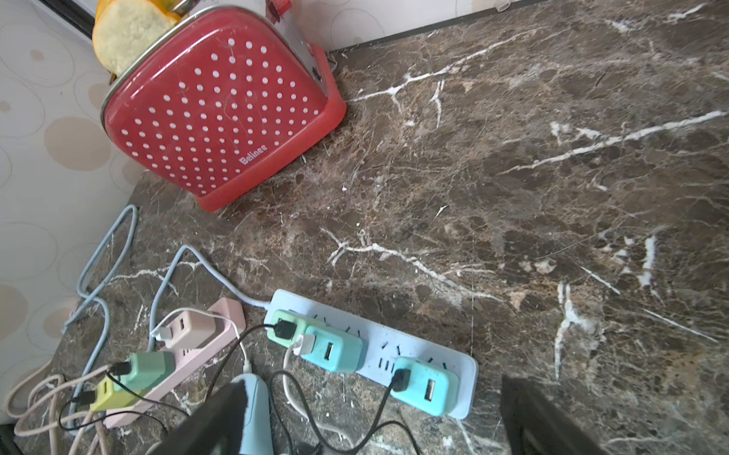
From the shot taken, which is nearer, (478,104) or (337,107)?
(478,104)

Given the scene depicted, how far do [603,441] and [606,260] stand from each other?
124mm

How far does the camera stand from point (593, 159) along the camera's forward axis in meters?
0.270

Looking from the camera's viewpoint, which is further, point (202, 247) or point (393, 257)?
point (202, 247)

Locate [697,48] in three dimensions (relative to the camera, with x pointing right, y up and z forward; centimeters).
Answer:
(30.5, 15.3, 26.1)

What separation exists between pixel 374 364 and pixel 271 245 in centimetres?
22.6

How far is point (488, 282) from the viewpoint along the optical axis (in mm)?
275

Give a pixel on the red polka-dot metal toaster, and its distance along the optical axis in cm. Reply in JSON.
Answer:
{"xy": [221, 114], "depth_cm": 37.0}

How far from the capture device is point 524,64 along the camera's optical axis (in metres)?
0.339

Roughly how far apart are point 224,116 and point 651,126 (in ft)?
1.458

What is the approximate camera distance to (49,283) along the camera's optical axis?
0.636 meters

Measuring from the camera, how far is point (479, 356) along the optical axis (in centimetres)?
25.7

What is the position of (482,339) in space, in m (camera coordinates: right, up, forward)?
(0.104, -0.092, 0.261)

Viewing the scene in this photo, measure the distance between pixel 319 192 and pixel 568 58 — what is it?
1.069 feet

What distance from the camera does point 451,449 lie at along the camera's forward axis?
24.4 centimetres

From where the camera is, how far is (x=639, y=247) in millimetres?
232

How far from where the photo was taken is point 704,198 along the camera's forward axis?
0.223 metres

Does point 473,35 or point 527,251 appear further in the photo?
point 473,35
